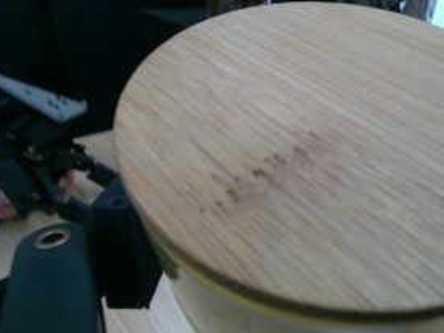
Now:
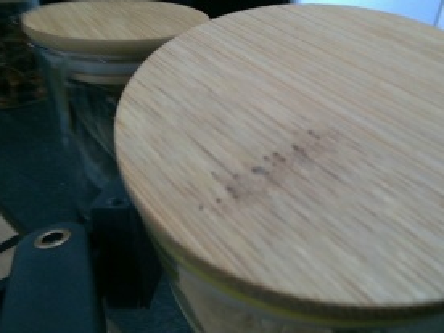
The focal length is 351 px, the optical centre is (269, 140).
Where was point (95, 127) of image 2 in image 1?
out of view
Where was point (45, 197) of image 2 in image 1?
hidden
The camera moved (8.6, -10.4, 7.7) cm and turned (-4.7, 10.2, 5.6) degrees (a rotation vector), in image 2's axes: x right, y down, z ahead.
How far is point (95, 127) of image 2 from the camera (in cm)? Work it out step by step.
Same point in image 1: out of view, so can't triangulate
Depth ≈ 13.2 cm
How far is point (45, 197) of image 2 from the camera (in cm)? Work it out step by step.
Same point in image 1: hidden, so can't triangulate
Depth ≈ 16.8 cm
